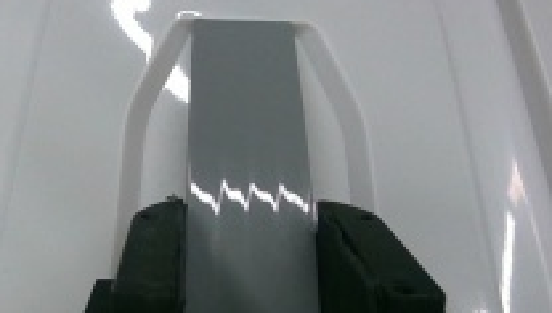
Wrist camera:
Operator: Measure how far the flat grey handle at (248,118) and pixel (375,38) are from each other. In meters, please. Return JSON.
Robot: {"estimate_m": 0.065}
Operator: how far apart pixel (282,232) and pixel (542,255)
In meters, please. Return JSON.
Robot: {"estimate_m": 0.067}
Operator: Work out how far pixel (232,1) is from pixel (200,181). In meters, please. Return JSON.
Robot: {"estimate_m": 0.081}
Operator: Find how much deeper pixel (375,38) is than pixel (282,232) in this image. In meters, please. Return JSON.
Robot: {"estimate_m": 0.070}
